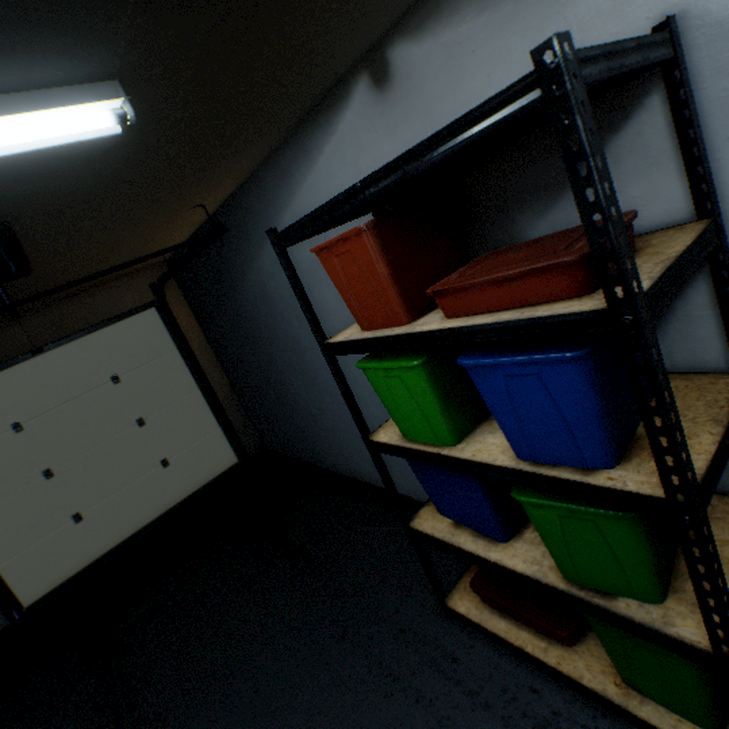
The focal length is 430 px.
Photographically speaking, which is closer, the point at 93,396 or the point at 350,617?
the point at 350,617

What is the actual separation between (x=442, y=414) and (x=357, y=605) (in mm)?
1557

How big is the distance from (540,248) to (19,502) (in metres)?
4.83

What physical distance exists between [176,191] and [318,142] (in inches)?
33.5

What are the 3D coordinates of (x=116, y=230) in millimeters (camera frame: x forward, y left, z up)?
(2564, 1518, 825)

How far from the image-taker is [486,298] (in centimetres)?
118

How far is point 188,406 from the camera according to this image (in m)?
4.82

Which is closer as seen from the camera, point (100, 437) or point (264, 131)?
point (264, 131)

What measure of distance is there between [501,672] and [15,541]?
4.27 m

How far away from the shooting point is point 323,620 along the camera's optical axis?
98.2 inches

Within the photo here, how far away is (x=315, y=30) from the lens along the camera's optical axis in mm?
1311

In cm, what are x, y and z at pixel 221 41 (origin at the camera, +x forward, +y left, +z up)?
(114, 40, 90)

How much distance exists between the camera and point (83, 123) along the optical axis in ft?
3.49

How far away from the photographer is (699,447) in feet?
3.63

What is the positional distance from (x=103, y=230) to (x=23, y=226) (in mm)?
635

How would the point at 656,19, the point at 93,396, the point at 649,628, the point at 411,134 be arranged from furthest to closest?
the point at 93,396 > the point at 411,134 > the point at 649,628 > the point at 656,19

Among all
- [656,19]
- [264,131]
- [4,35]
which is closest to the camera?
[4,35]

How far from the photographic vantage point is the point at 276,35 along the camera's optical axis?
1.24 m

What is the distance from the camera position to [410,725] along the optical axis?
1820 mm

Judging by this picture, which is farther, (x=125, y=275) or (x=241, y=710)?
(x=125, y=275)

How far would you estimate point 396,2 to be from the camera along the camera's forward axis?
4.48 feet

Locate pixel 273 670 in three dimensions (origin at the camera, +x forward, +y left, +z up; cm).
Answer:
(232, 48, -159)

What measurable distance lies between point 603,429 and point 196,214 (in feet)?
9.80
